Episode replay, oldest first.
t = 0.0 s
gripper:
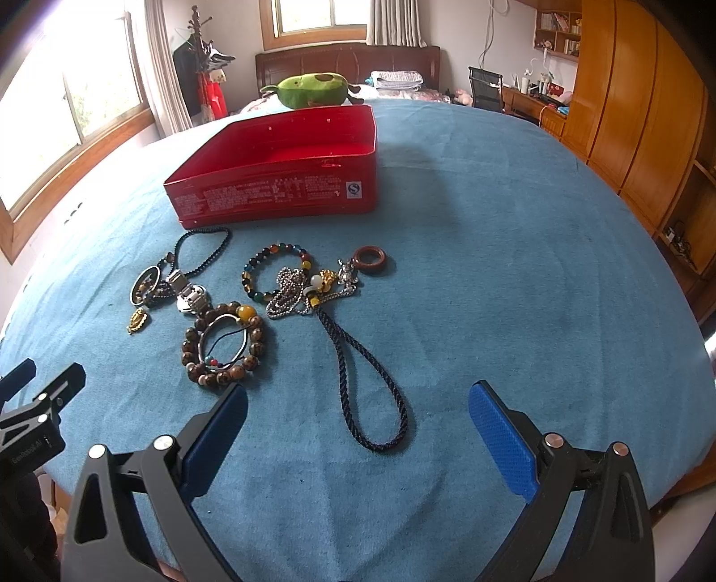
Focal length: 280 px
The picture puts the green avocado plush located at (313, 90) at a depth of 20.3 in.
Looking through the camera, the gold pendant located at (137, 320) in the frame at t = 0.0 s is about 8.2 in away.
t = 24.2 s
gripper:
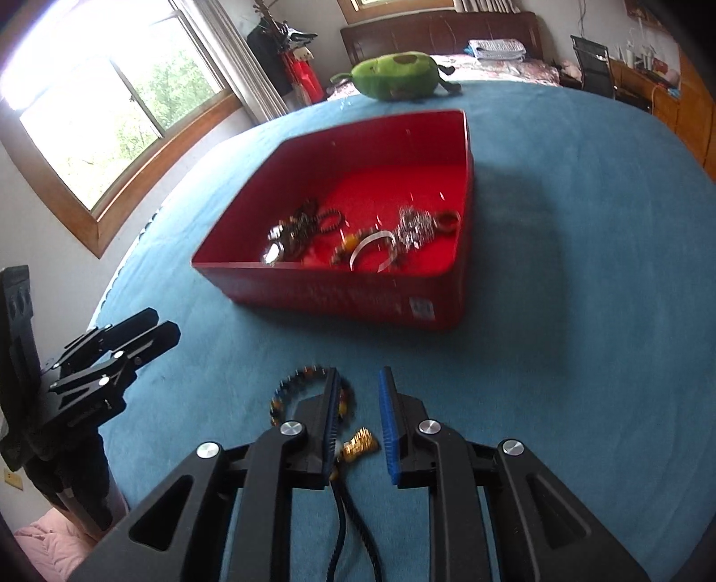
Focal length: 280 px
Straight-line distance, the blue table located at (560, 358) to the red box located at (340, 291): 6.3 in.
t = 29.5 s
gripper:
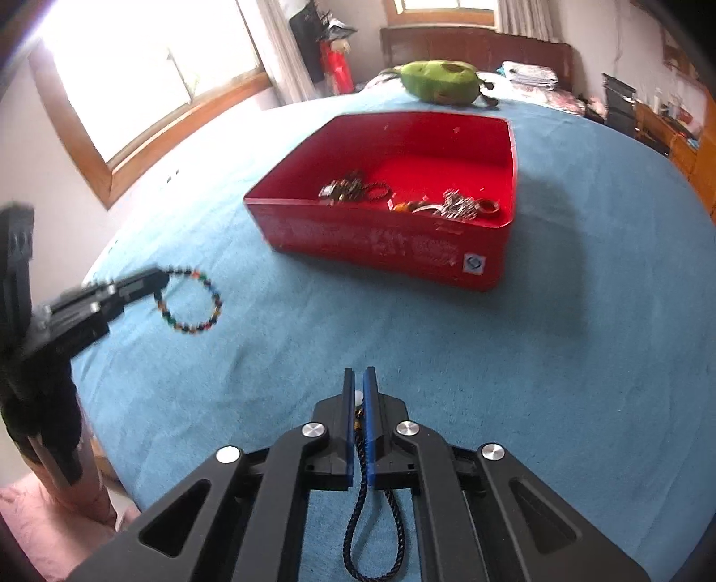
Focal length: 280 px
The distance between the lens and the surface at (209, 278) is 11.7 in.
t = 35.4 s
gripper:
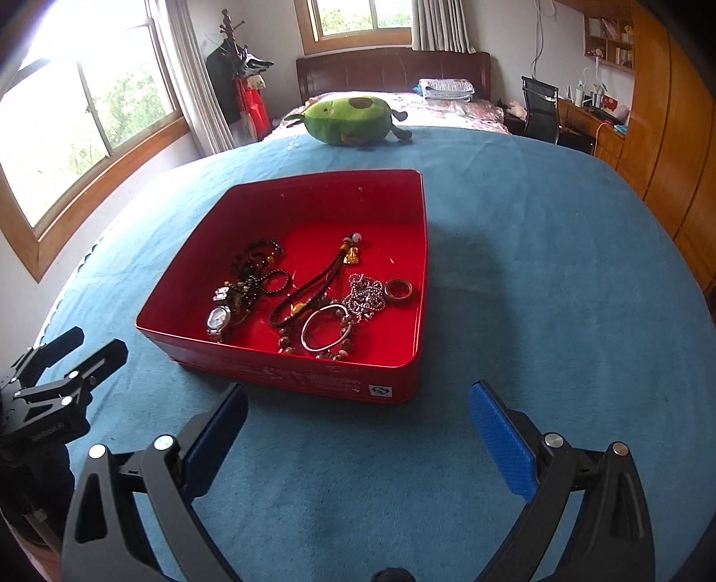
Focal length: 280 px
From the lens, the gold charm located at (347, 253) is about 11.7 in away.
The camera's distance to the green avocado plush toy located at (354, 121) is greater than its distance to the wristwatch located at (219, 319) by 7.9 in.
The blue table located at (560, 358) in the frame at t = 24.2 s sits 5.9 in from the camera.
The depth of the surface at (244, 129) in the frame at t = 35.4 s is 73.7 in.
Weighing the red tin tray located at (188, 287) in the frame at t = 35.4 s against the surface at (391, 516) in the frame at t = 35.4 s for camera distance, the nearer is the surface at (391, 516) in the frame at t = 35.4 s.
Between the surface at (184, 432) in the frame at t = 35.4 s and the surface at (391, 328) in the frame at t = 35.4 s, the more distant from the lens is the surface at (391, 328) in the frame at t = 35.4 s.
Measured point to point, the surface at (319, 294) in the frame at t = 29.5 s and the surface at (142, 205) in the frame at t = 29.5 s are 28.8 in apart.
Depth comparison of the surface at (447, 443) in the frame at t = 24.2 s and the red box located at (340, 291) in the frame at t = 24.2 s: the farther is the red box located at (340, 291) in the frame at t = 24.2 s.
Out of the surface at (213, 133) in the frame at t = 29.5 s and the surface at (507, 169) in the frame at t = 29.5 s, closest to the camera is the surface at (507, 169) in the frame at t = 29.5 s.
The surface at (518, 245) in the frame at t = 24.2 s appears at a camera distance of 8.0 in.
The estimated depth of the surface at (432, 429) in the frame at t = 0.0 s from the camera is 6.2 in.
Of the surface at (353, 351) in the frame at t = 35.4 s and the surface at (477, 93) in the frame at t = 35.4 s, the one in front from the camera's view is the surface at (353, 351) in the frame at t = 35.4 s.
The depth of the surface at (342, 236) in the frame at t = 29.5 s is 9.0 in.
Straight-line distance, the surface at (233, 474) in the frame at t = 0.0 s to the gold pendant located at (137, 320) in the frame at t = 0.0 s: 7.1 in.
